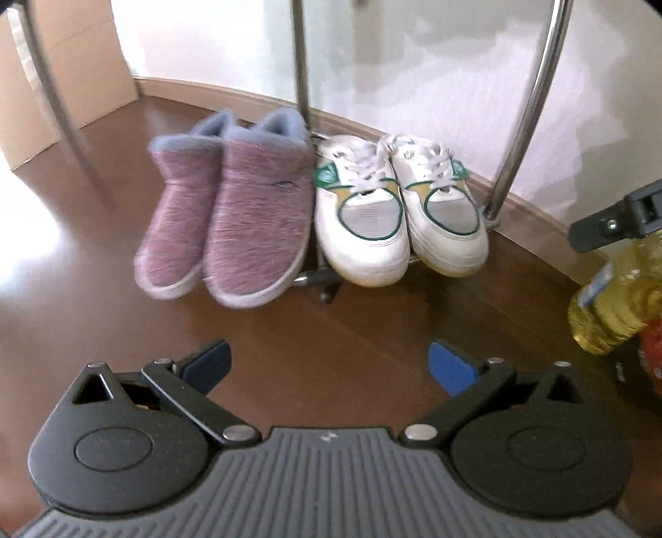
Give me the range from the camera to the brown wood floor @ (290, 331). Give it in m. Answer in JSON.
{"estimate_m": 0.398}
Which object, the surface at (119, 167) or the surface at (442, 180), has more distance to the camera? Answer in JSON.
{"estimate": "surface at (119, 167)"}
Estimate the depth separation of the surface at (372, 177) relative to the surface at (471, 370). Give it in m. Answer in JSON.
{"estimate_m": 0.247}
